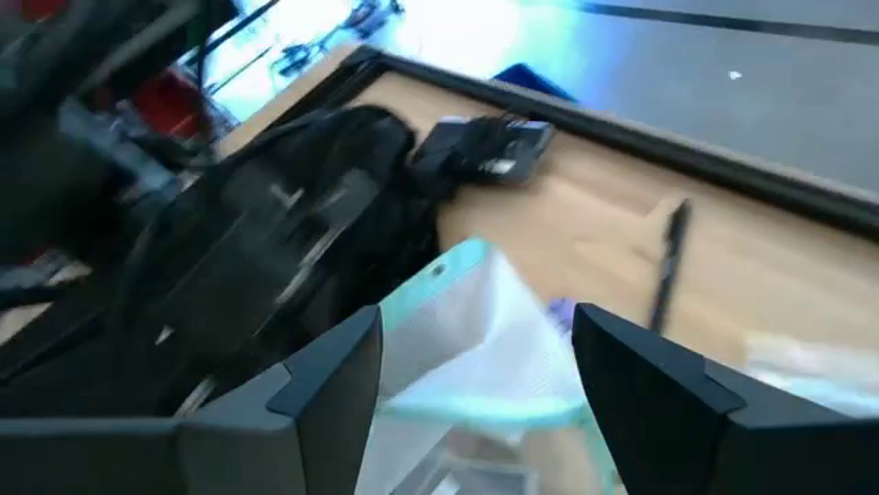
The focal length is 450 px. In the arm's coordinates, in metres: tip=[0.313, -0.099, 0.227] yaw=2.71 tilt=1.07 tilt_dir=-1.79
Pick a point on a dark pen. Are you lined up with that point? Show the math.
Dark pen: pixel (666, 270)
Where the gripper would land if it went straight down: below the image
Gap right in the image ≈ 0.091 m
Gap up in the image ≈ 0.152 m
Image right, in the arm's axes = (cos(yaw), sin(yaw)) = (cos(2.71), sin(2.71)) = (-0.908, 0.418)
Image up, in the arm's axes = (-sin(yaw), cos(yaw)) = (-0.418, -0.908)
Move = gap right × image right + gap up × image up = 0.091 × (-0.908, 0.418) + 0.152 × (-0.418, -0.908) = (-0.146, -0.100) m
Target = tip + move = (0.313, -0.099) + (-0.146, -0.100) = (0.167, -0.199) m
Distance to move = √((-0.146)² + (-0.100)²) = 0.177 m
Lined up (within 0.02 m)? 0.177 ≥ 0.02, so no
